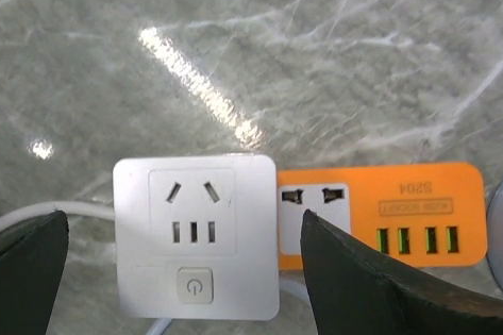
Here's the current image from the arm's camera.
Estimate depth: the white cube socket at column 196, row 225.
Somewhere near 14.9 centimeters.
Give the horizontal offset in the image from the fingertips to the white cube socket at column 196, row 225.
Best guess: 0.5 centimeters right.
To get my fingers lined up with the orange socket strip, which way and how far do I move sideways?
For the orange socket strip: 11.0 centimeters right.
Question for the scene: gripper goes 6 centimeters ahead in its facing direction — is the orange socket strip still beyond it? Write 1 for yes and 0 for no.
0
